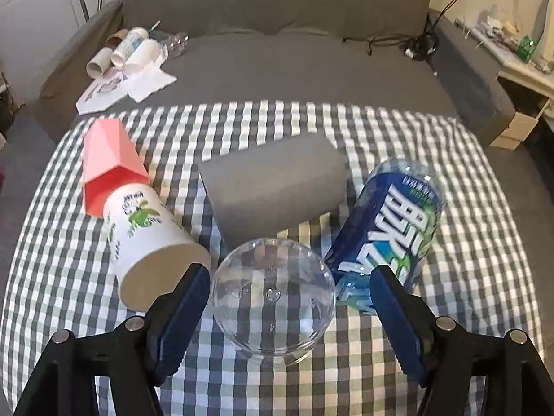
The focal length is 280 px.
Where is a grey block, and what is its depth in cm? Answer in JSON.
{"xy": [274, 185], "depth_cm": 18.4}
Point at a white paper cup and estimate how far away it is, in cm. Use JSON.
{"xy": [151, 242], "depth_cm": 15.1}
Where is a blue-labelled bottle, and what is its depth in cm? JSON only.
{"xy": [389, 240], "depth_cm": 16.4}
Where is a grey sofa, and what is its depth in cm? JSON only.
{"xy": [277, 24], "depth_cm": 84.5}
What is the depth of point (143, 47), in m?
0.710
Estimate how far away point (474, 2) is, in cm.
77.7
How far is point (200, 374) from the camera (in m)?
0.165
